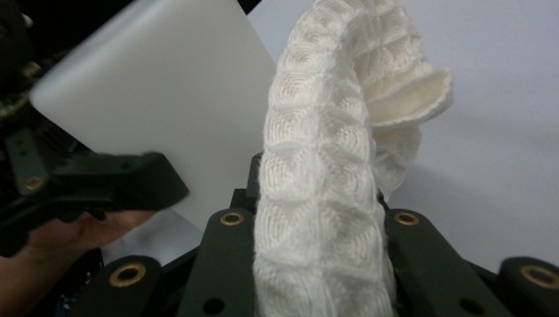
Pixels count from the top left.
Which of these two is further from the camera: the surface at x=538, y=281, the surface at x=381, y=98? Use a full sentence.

Of the two, the surface at x=538, y=281 and the surface at x=381, y=98, the farther is the surface at x=381, y=98.

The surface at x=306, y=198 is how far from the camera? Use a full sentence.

From where the picture was taken, the surface at x=306, y=198 is about 0.062 m away.

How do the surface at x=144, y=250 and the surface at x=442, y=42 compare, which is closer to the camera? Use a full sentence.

Of the surface at x=144, y=250 and the surface at x=442, y=42, the shallower in depth is the surface at x=442, y=42.

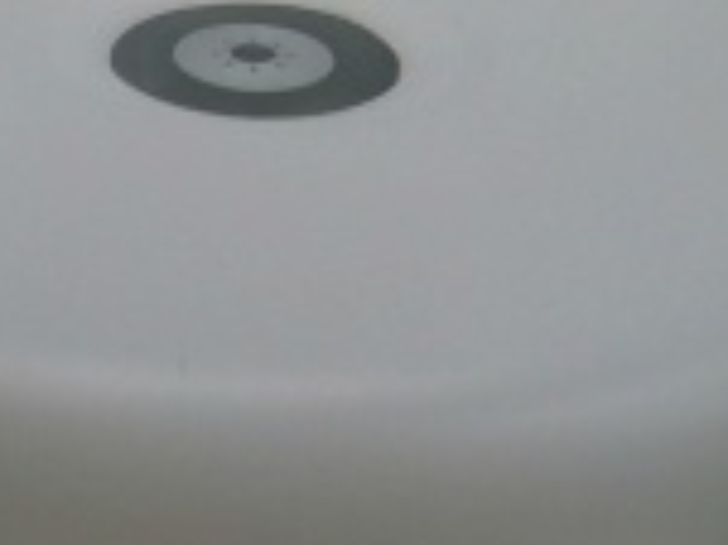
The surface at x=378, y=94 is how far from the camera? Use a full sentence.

From where the picture was taken, the surface at x=378, y=94 is about 0.065 m away.

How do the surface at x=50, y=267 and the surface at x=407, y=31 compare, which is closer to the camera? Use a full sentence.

Of the surface at x=50, y=267 and the surface at x=407, y=31, the shallower in depth is the surface at x=50, y=267.

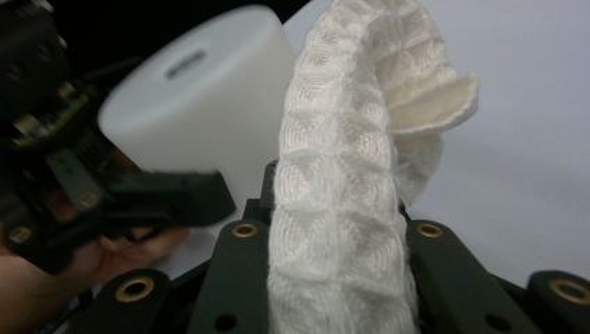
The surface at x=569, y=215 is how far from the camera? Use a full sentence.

From where the picture was taken, the surface at x=569, y=215 is about 0.147 m away.

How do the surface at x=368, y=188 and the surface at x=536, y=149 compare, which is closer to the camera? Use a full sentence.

Of the surface at x=368, y=188 and the surface at x=536, y=149, the shallower in depth is the surface at x=368, y=188.

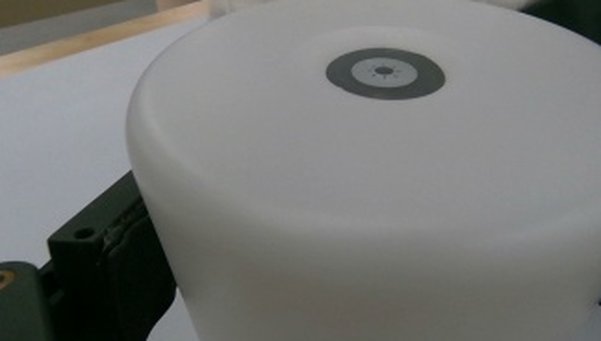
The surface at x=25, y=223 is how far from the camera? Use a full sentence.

From where the picture was taken, the surface at x=25, y=223 is about 0.216 m away.

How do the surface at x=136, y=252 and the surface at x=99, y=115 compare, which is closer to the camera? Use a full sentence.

Of the surface at x=136, y=252 and the surface at x=99, y=115, the shallower in depth is the surface at x=136, y=252.

